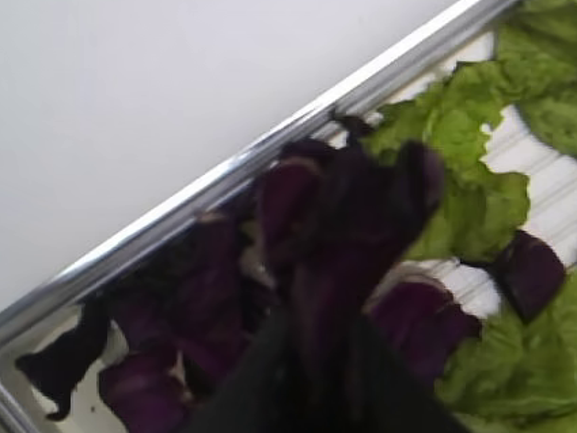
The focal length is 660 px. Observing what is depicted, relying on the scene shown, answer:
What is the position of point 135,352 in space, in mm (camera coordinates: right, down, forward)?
(-45, 40, 200)

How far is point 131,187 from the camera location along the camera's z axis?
20.5cm

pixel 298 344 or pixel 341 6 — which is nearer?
pixel 298 344

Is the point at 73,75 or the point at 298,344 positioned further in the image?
the point at 73,75

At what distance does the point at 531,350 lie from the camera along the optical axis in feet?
0.66

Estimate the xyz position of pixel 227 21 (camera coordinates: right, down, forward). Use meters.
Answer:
(-0.018, -0.058, 0.198)

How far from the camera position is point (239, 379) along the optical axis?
93 mm

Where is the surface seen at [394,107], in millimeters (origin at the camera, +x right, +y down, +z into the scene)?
(31, -32, 192)

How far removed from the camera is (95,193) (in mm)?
205

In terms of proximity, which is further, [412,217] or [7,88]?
[7,88]

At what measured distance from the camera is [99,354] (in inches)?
7.93

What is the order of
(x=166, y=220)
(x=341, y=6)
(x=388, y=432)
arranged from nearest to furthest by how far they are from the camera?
(x=388, y=432)
(x=166, y=220)
(x=341, y=6)

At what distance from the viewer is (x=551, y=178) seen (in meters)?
0.20

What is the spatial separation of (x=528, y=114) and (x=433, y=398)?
0.429 ft

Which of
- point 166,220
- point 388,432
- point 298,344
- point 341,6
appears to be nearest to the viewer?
point 388,432

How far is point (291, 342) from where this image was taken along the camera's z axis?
104 mm

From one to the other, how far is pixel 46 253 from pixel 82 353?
35 mm

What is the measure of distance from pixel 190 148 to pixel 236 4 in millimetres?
45

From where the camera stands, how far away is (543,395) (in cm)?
19.4

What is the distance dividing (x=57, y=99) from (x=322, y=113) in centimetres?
7.9

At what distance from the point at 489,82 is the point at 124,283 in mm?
118

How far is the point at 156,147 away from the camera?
20.3 centimetres

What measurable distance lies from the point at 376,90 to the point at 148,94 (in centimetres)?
6.8
